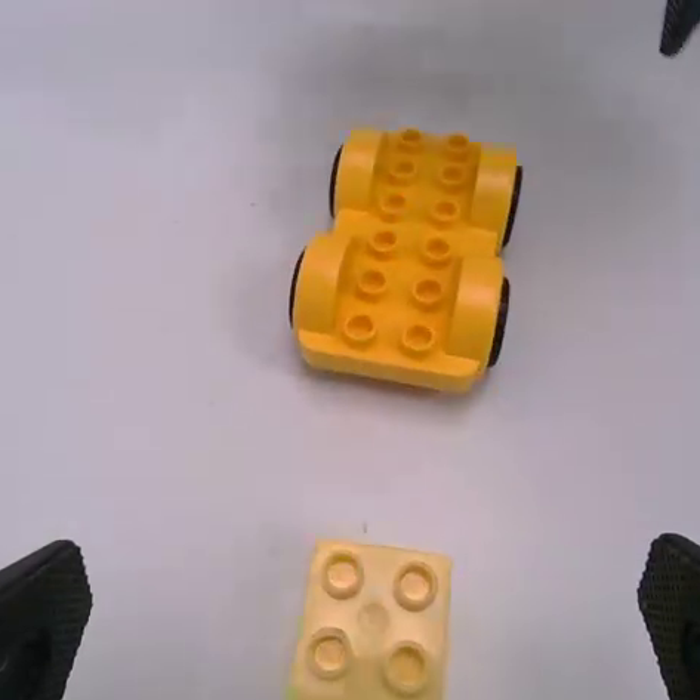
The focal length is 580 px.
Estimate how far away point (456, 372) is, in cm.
15.6
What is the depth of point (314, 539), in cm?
15.3
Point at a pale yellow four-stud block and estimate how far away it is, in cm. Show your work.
Pixel: (372, 629)
Opposite edges: (301, 624), (448, 630)
Size in the image = √((448 - 301)² + (630 - 624)²) = 147 px
True size ≈ 3.1 cm
Depth = focal length × true size / size in the image = 580 × 3.1 / 147 = 12.2 cm
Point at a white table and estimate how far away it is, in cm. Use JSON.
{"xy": [99, 385], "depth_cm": 17.7}
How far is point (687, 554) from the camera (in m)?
0.083
